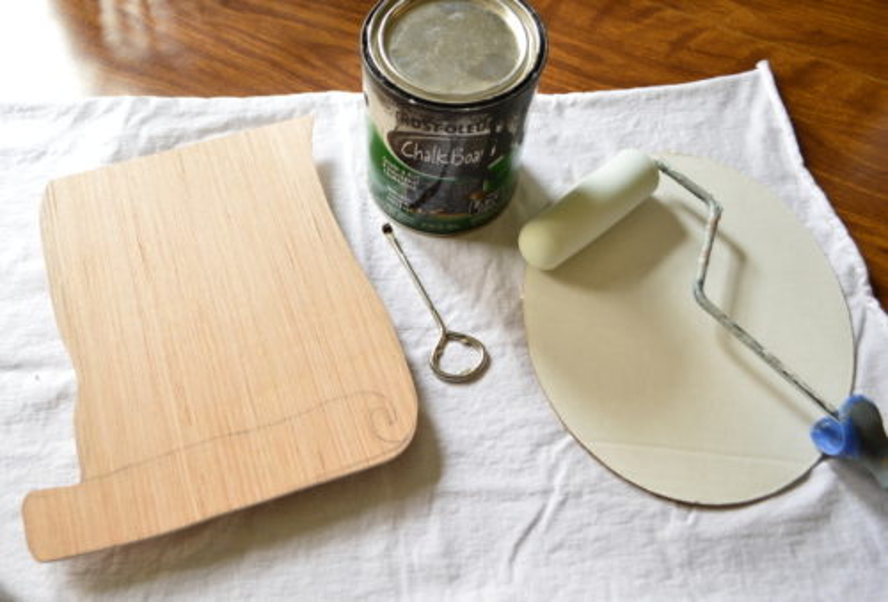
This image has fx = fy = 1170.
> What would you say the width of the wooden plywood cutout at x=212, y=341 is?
26.5 cm
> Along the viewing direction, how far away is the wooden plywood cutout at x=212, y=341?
75.0 cm
